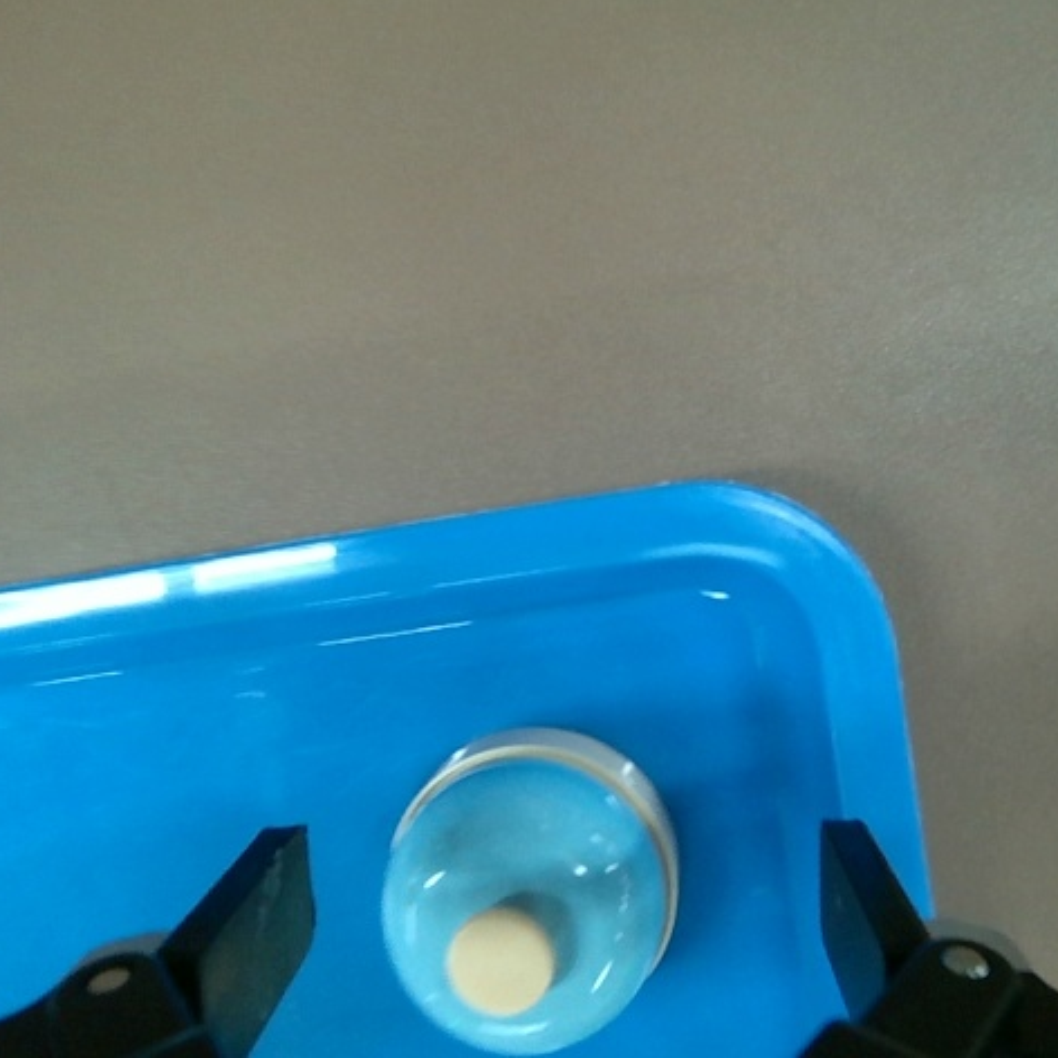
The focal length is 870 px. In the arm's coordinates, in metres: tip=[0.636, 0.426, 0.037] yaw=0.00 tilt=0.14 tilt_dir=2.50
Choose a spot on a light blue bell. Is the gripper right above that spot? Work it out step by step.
Light blue bell: at (532, 920)
Where the gripper would land: (569, 828)
Offset right in the picture ≈ -0.005 m
Offset up in the picture ≈ -0.013 m
Picture right, in the arm's axes = (cos(yaw), sin(yaw)) = (cos(0.00), sin(0.00)) = (1.000, 0.000)
Picture up, in the arm's axes = (-sin(yaw), cos(yaw)) = (0.000, 1.000)
Move = offset right × picture right + offset up × picture up = -0.005 × (1.000, 0.000) + (-0.013) × (0.000, 1.000) = (-0.005, -0.013) m
Target = tip + move = (0.636, 0.426) + (-0.005, -0.013) = (0.631, 0.413) m
Length of the move = √((-0.005)² + (-0.013)²) = 0.014 m
Lined up (within 0.02 m)? 0.014 < 0.02, so yes
